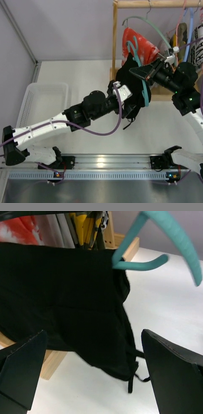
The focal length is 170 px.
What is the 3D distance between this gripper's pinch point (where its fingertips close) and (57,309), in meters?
0.060

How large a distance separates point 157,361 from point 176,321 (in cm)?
40.6

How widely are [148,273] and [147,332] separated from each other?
19.31 inches

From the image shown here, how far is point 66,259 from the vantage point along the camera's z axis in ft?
0.528

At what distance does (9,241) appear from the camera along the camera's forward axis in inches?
10.08

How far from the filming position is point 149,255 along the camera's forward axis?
629 millimetres

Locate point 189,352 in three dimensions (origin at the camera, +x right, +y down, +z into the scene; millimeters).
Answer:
(49, 22, 95)

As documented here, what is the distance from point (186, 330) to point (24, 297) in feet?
1.398

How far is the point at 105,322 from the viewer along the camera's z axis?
6.75 inches

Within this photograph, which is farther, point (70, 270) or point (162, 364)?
point (70, 270)

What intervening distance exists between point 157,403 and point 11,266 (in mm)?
204

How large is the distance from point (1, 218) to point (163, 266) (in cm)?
57.9

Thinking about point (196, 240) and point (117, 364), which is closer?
point (117, 364)

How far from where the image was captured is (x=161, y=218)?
90 mm

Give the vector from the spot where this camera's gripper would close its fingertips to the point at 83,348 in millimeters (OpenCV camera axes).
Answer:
(-16, 24, 53)

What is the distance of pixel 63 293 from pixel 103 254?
5.9 centimetres

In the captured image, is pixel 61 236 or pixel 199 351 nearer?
pixel 61 236

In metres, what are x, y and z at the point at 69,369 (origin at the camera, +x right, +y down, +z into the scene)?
(-0.089, 0.158, 0.454)

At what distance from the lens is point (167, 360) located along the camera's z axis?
9.8 cm

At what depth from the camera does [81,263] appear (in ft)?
0.502

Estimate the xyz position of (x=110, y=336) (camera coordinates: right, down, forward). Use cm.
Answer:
(0.9, 2.6, 17.9)

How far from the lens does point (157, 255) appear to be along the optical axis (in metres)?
0.623

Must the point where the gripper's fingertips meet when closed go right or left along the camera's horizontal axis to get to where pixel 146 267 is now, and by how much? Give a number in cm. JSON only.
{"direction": "right", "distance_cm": 4.3}

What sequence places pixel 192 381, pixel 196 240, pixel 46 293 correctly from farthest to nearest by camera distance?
pixel 196 240 > pixel 46 293 > pixel 192 381

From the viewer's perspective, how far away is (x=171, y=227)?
0.093m

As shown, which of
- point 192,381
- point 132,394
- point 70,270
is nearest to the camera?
point 192,381

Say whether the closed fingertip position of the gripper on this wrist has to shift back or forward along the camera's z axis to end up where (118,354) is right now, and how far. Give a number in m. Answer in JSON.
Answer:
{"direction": "forward", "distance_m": 0.044}
